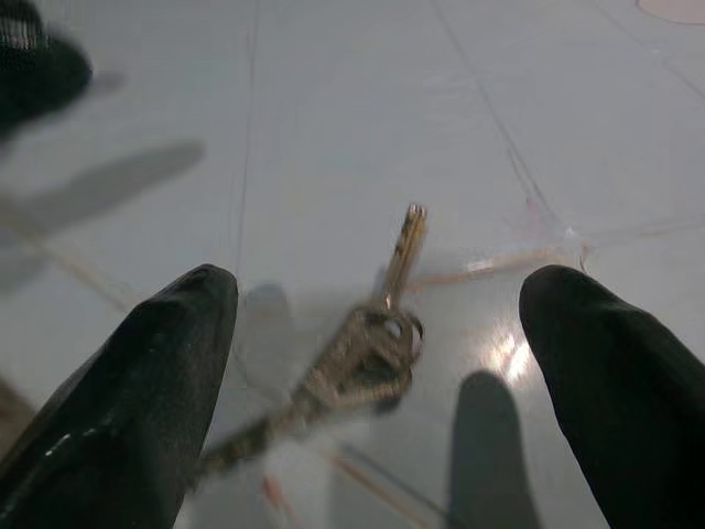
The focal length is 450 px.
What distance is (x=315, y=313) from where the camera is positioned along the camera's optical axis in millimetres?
122

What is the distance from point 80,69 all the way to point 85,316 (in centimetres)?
12.7

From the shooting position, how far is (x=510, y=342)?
0.118 meters

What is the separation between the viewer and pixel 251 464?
101 mm

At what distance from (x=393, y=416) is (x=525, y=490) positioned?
3.2 cm

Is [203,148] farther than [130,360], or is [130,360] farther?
[203,148]

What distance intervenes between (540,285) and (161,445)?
7.7 centimetres

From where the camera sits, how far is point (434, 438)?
0.338 feet

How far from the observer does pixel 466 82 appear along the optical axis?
7.81 inches

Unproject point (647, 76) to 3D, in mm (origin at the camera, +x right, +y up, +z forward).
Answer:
(136, 84, 204)

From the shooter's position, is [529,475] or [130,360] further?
[529,475]

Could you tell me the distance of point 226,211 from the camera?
5.75 inches

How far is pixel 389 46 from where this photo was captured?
0.715ft

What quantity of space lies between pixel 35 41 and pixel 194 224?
0.104 meters

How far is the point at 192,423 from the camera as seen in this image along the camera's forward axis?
0.074 m

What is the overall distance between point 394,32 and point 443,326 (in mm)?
174

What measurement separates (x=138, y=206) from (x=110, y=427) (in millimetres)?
106

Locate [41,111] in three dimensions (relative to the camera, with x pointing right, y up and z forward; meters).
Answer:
(-0.124, 0.059, 0.176)

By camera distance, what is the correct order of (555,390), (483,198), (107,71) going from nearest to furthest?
(555,390), (483,198), (107,71)

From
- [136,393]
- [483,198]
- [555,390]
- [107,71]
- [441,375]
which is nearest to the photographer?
[136,393]

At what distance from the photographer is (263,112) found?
180 millimetres

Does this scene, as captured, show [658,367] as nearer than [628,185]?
Yes

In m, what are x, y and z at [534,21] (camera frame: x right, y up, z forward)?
(0.100, 0.130, 0.240)
